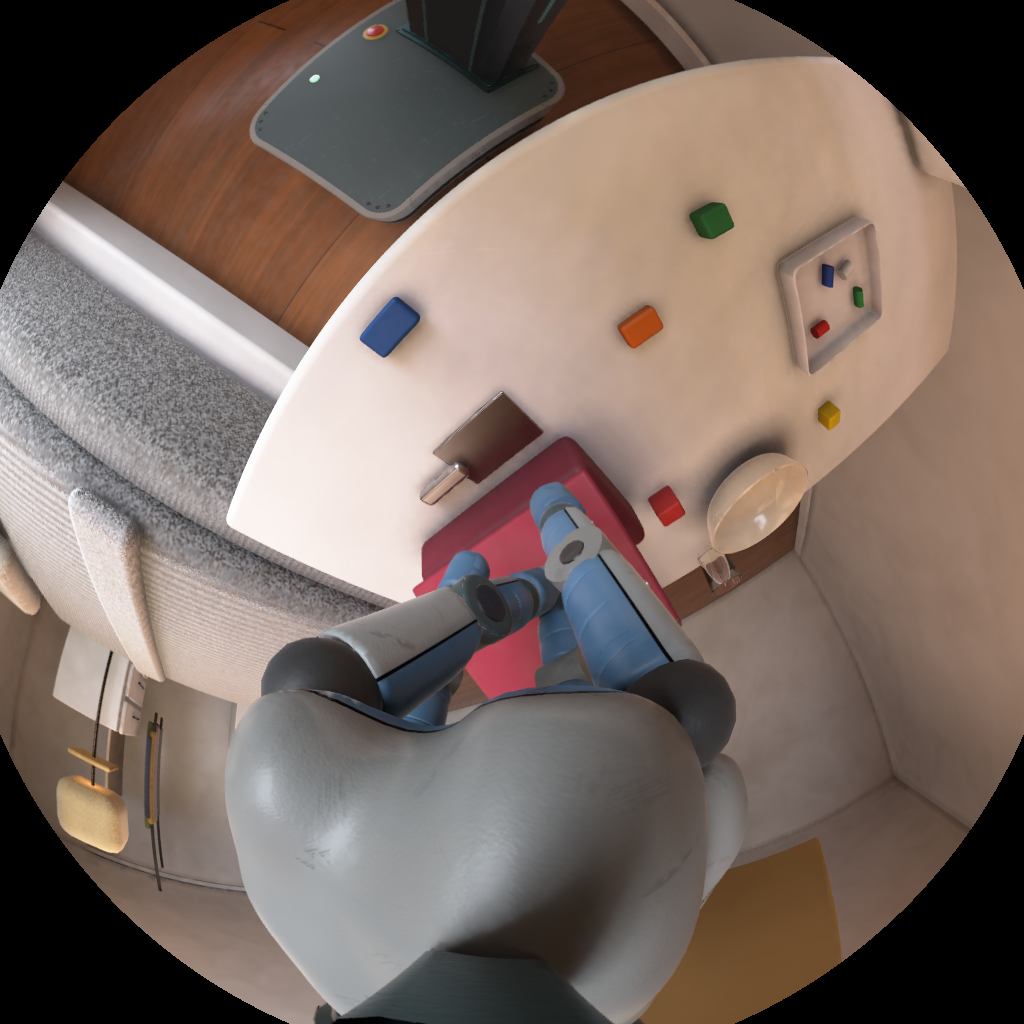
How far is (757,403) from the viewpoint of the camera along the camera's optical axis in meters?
0.260

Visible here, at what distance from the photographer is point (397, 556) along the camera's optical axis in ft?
1.097

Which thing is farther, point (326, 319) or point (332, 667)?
point (326, 319)

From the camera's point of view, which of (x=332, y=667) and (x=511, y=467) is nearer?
(x=332, y=667)

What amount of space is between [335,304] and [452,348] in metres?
0.850

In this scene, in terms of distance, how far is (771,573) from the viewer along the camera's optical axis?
2685 millimetres

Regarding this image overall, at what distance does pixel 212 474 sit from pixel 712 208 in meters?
0.755

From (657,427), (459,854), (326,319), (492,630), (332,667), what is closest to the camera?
(459,854)

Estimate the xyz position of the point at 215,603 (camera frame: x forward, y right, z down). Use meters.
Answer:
(0.483, -0.609, 0.188)

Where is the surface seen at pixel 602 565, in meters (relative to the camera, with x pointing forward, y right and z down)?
(0.081, 0.023, 0.013)

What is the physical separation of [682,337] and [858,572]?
2486 millimetres

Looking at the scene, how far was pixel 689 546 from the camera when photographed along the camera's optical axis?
1.407 feet

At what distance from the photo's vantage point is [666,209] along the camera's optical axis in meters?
0.135

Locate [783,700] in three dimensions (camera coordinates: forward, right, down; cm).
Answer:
(204.3, 251.3, 174.5)

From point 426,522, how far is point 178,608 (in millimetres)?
745

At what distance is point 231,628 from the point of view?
562 millimetres

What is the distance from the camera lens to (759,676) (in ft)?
7.628

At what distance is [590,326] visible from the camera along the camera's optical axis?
0.642 ft

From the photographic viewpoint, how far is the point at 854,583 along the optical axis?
4.729ft

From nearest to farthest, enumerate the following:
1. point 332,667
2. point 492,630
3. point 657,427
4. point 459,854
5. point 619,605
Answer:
point 459,854 → point 332,667 → point 619,605 → point 492,630 → point 657,427

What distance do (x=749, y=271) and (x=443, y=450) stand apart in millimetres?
282

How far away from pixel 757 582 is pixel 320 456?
12.301ft

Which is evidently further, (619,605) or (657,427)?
(657,427)
